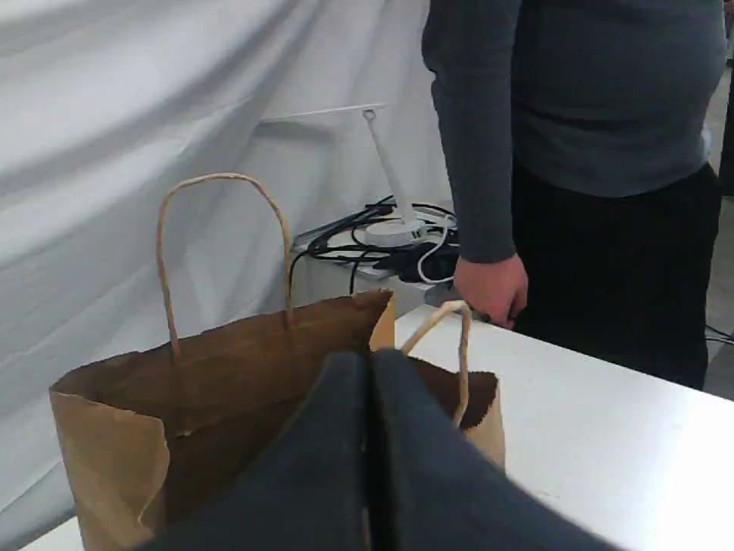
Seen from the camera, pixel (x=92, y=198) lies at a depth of 119.7 centimetres.
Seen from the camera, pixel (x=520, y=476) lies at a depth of 67.7 centimetres.
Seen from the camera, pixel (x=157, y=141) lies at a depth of 128.2 centimetres.
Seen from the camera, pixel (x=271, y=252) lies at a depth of 158.5 centimetres.
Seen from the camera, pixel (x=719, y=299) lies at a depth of 266.8 centimetres.
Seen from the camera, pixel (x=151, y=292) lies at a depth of 137.5 centimetres.
